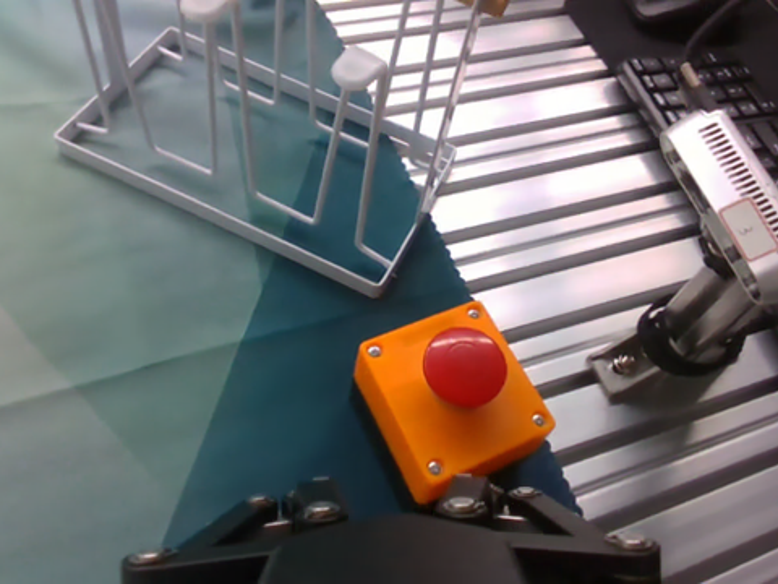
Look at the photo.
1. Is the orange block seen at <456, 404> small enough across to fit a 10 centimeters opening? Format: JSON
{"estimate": true}
